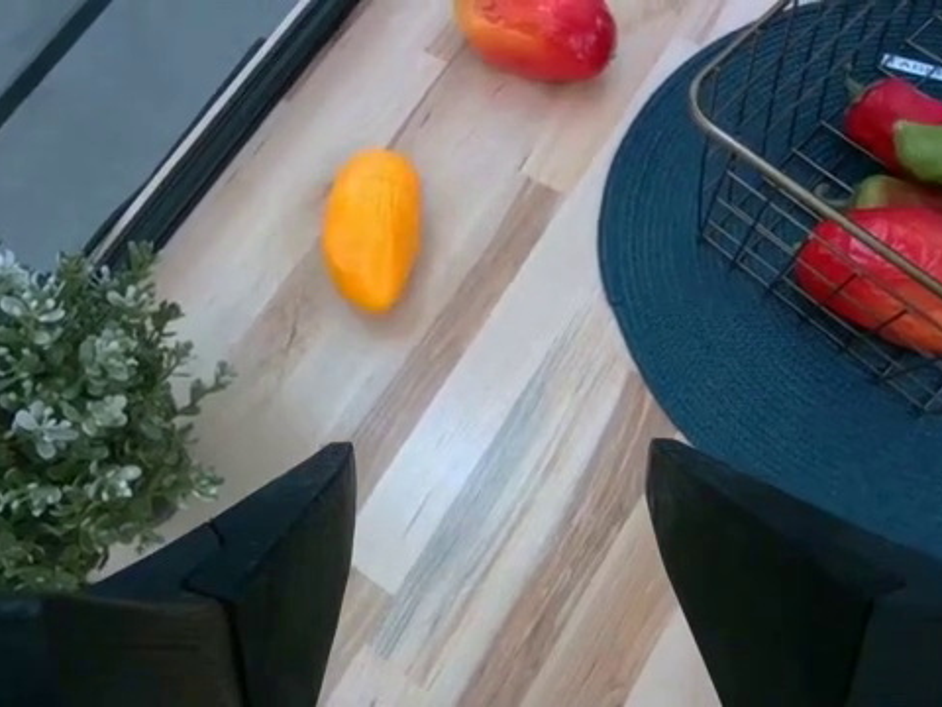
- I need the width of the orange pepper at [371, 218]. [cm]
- 5.7 centimetres
